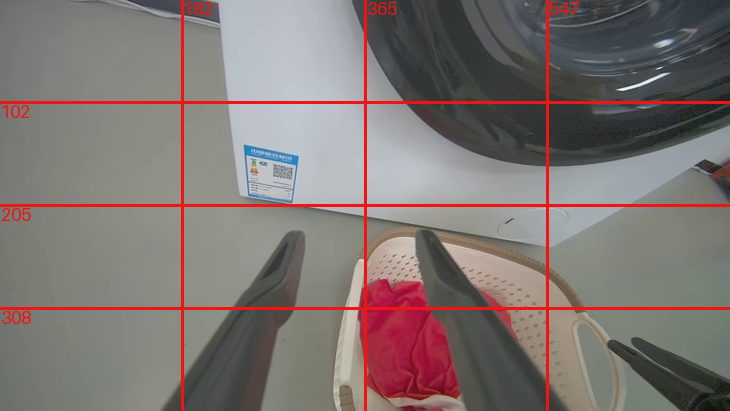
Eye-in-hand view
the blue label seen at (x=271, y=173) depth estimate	42 cm
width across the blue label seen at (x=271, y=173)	7 cm
